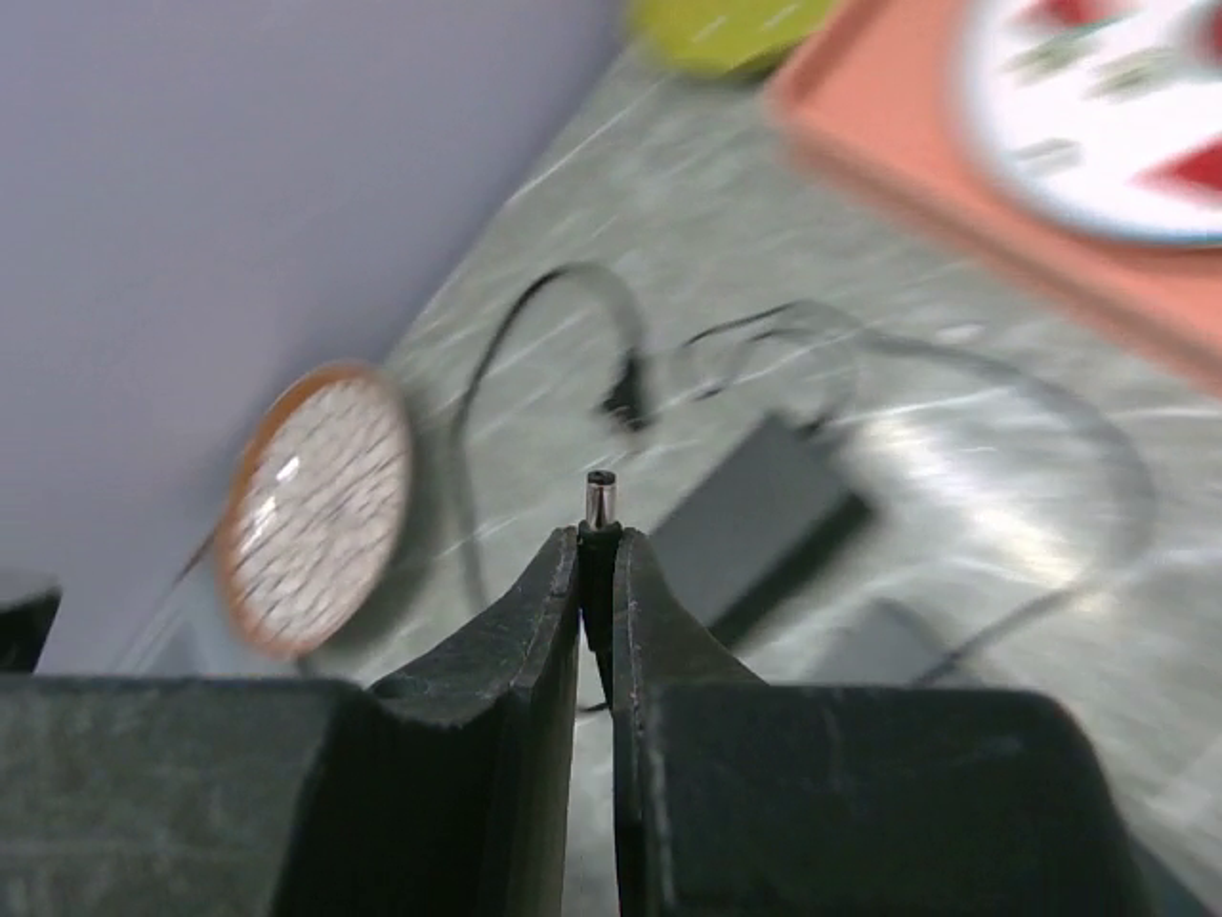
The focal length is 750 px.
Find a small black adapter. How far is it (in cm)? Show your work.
Pixel: (774, 511)
Edge pixels: (709, 476), (807, 578)
Size in pixels = √((807 − 709)² + (578 − 476)²) = 141 px
True size ≈ 6.3 cm
Depth = focal length × true size / size in pixels = 750 × 6.3 / 141 = 33.5 cm
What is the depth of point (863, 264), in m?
0.375
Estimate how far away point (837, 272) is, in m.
0.382
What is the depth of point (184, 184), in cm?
45.4
